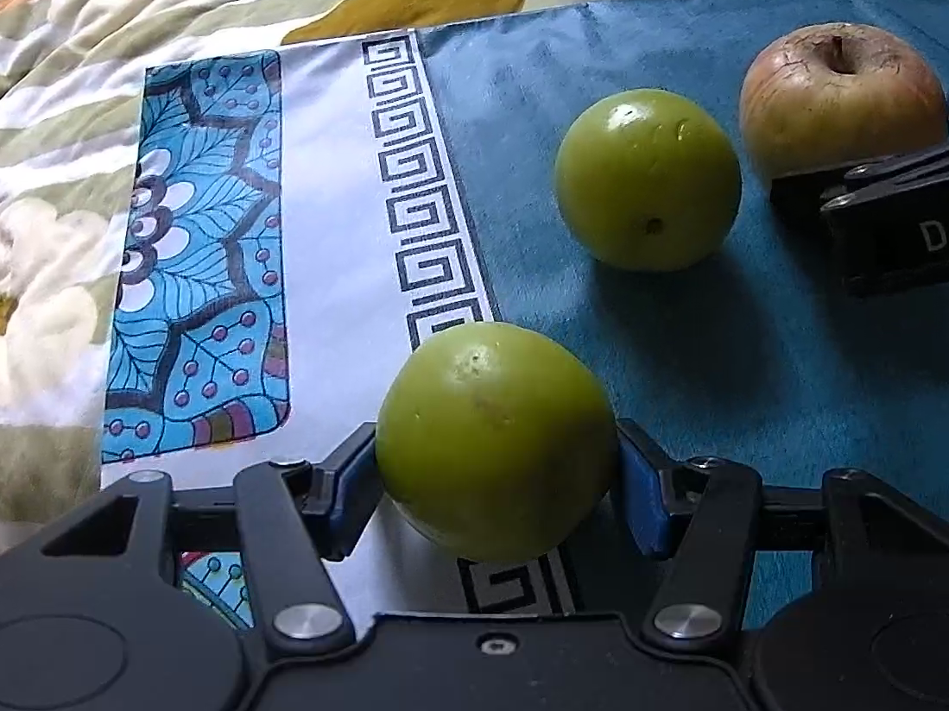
To make the green apple at <646, 176> as far from the camera as the green fruit at <497, 441>, which way would the green apple at <646, 176> need to move, away from the camera or toward the camera? Answer: toward the camera
Does the green fruit at <497, 441> fail to be farther from the lens than the green apple at <646, 176>? Answer: yes
Which side of the frame, left or right, would you cut away to lose the green apple at <646, 176> while keeping the tan apple at <828, 95>? Answer: left
When passing the green apple at <646, 176> over to the tan apple at <828, 95>, does the object travel leftward in the photo? Answer: no
If y coordinates were measured upward from the bottom edge of the photo, which of the green fruit at <497, 441> or the tan apple at <828, 95> would have the larger y? Answer: the tan apple
Turn the image a quarter turn anticlockwise: which of the green fruit at <497, 441> or the green apple at <646, 176> is then nearer the left-hand edge? Answer: the green apple
